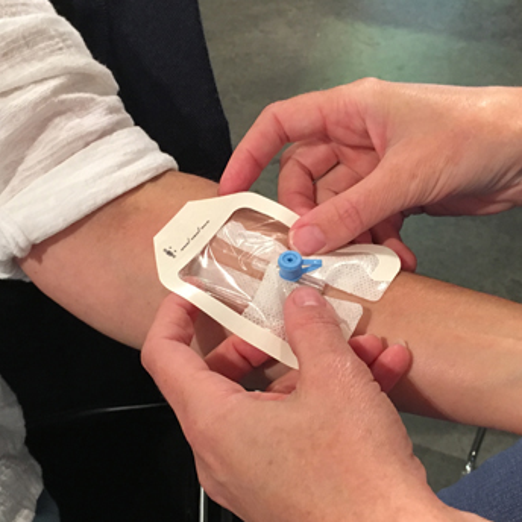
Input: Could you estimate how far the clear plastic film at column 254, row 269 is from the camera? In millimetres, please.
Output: 335 millimetres
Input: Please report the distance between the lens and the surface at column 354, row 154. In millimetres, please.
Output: 392 millimetres
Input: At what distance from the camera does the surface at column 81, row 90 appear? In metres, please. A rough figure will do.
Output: 0.33 metres
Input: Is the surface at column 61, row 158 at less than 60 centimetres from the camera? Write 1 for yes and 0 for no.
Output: 1
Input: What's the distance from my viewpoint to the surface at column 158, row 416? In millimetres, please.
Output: 419 millimetres
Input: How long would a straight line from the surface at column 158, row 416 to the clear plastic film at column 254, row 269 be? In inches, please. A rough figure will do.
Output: 5 inches
